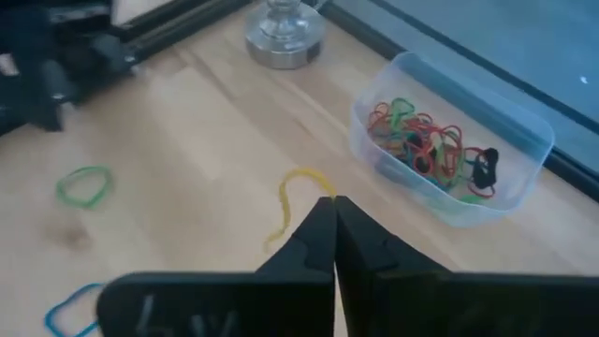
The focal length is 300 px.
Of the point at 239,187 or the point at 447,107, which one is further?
the point at 447,107

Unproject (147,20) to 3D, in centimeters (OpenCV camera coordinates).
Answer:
(-24.5, -23.9, 49.1)

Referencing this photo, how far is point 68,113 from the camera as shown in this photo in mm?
426

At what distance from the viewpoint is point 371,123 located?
42.8 centimetres

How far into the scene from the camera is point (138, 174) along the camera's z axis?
1.253 ft

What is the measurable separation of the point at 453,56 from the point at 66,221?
619 millimetres

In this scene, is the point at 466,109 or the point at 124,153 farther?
the point at 466,109

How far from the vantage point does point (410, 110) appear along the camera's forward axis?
43.8cm

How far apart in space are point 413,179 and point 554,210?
7.40 inches

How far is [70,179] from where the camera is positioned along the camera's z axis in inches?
14.83

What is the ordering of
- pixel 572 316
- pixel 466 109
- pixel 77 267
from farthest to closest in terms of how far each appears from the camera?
pixel 466 109 → pixel 77 267 → pixel 572 316

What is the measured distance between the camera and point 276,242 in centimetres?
34.4

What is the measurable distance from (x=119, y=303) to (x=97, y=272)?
36.4 centimetres

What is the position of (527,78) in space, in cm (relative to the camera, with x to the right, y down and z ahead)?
(38.5, -14.9, 50.5)

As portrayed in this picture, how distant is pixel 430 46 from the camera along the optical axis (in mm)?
514

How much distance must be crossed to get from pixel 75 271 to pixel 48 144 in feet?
0.612

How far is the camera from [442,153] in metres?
0.381

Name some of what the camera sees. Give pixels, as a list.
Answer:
- yellow band (285, 205)
